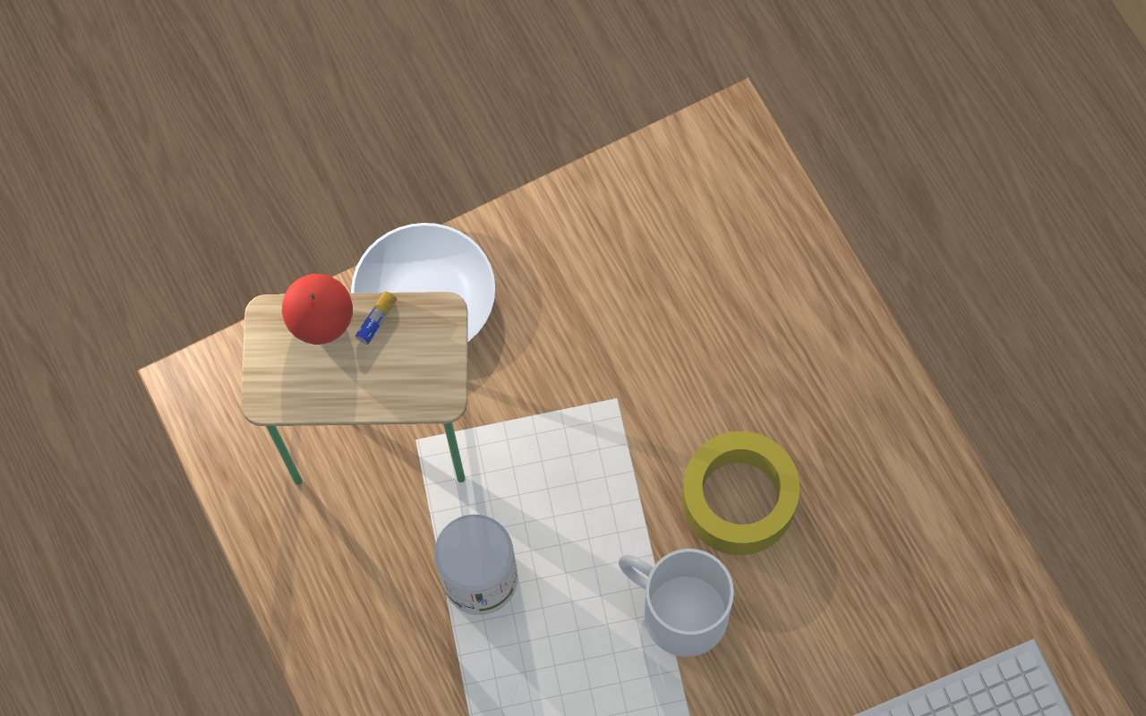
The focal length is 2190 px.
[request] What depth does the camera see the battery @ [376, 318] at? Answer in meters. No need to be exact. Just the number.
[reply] 2.0
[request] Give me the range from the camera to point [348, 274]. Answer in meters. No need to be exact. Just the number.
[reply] 2.3
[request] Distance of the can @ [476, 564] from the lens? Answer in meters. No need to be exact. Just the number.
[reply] 2.0
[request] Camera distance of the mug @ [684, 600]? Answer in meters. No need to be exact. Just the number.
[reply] 2.1
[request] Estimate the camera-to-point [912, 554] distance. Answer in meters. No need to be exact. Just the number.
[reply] 2.1
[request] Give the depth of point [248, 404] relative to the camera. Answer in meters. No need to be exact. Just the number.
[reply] 2.0
